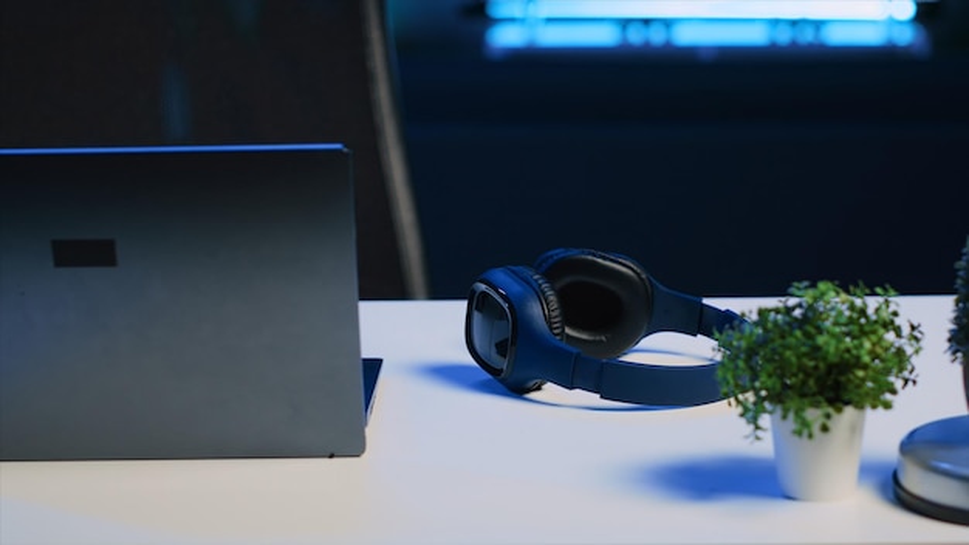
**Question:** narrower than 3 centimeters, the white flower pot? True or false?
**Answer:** False

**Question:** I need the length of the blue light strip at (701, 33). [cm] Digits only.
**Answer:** 67.7

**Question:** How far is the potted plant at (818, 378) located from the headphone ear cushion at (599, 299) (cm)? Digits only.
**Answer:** 33.6

